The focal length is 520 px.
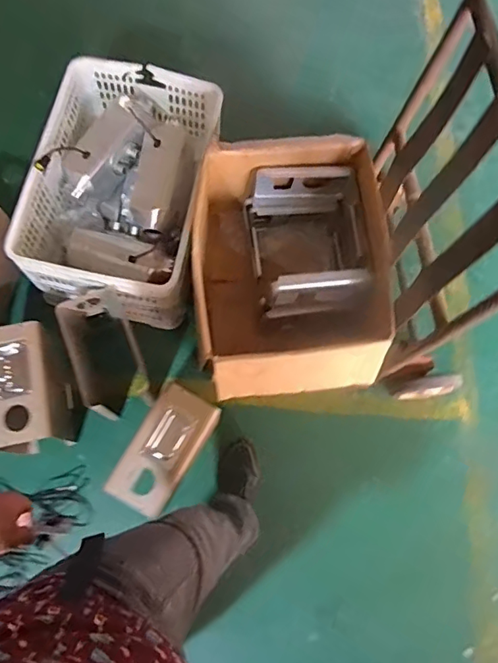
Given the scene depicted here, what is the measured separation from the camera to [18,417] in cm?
114.3

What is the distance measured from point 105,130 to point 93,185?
0.15 metres

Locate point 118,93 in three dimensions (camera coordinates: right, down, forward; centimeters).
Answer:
(-35.4, -64.3, 139.7)

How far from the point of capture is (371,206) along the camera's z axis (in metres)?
1.29

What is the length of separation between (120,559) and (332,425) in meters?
0.99

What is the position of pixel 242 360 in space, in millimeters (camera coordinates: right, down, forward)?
(-15, 64, 1159)

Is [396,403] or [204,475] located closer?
[204,475]

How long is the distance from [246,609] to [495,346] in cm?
99.0

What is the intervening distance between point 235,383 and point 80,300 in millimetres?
437

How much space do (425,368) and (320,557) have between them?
22.77 inches

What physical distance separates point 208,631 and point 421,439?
77.7cm

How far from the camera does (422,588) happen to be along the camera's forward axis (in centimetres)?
140.6

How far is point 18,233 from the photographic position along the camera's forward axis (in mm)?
1231

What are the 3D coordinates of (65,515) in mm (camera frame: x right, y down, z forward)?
(-473, 474, 1313)

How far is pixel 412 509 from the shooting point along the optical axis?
1.45 m

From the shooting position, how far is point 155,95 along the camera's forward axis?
4.696ft

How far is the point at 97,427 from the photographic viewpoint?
1.40 meters

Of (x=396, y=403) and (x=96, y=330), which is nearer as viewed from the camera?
(x=96, y=330)

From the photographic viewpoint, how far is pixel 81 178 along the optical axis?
1.38 meters

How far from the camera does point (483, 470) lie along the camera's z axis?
4.824 ft
